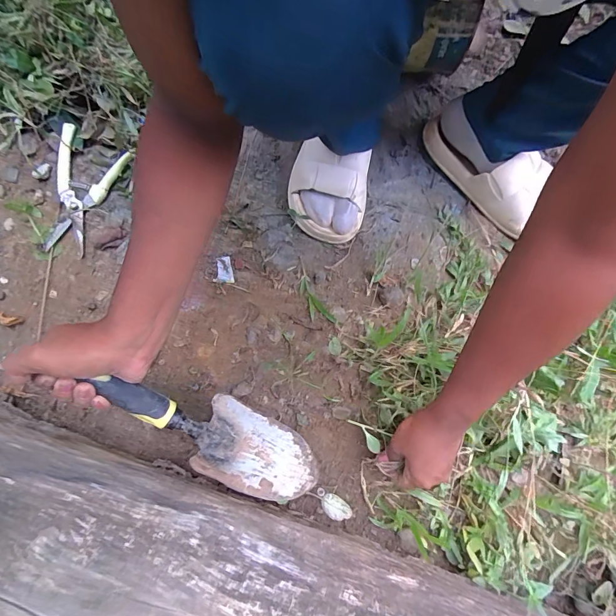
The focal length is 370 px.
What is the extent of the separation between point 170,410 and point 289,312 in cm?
19.9

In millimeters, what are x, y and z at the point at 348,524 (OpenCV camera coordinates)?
(47, 253, 434)

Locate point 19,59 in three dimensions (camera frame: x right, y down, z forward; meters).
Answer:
(-0.365, -0.314, 0.469)

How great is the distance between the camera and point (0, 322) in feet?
1.591

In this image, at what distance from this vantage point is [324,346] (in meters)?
0.482

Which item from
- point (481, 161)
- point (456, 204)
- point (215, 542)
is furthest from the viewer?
point (456, 204)

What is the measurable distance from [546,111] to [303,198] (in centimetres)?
29.0

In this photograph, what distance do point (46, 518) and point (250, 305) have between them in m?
0.293

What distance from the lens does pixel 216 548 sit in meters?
0.322

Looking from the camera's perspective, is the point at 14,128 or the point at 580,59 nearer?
the point at 580,59

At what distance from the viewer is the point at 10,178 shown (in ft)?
1.687

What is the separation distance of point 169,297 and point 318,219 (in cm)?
25.4

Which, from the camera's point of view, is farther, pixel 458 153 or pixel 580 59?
pixel 458 153

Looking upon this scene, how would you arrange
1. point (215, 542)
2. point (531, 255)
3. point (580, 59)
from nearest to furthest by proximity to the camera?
1. point (531, 255)
2. point (215, 542)
3. point (580, 59)

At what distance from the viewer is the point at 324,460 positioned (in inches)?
17.95

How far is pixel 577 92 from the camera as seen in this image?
374 millimetres

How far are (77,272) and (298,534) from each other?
1.410 feet

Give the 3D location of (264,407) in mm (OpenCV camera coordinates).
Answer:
(-54, 124, 463)

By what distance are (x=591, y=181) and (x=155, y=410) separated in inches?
14.53

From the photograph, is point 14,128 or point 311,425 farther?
point 14,128

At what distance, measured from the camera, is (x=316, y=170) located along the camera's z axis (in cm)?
49.0

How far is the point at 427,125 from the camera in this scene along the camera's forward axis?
0.536 metres

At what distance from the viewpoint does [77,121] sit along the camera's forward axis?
520mm
